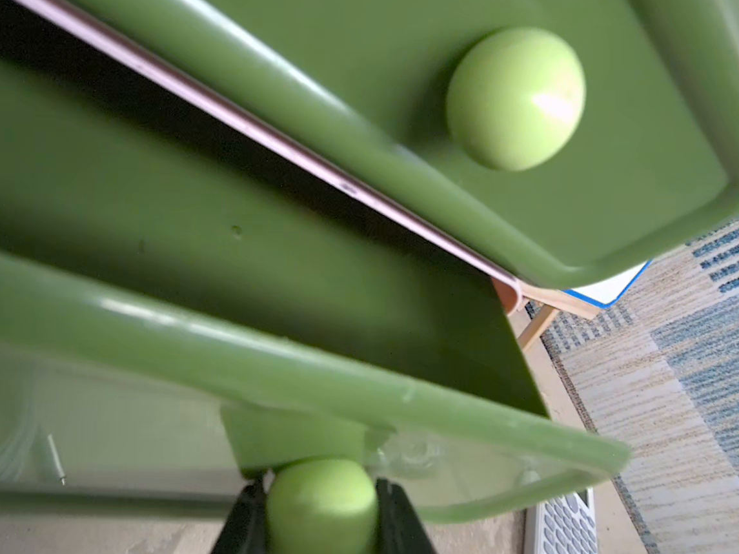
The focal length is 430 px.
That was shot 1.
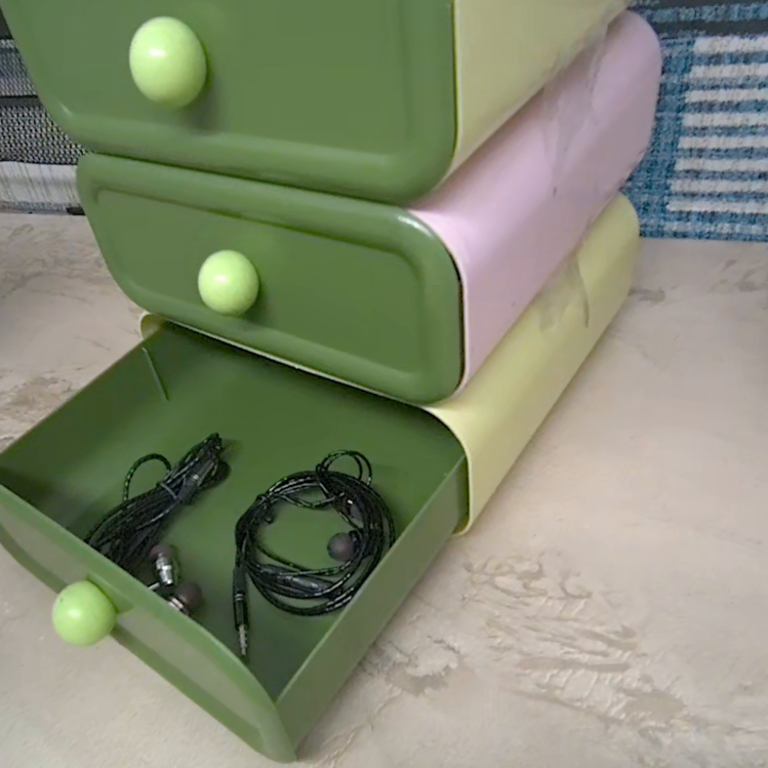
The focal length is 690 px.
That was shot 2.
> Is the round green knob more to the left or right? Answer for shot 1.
right
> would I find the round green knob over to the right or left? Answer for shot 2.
left
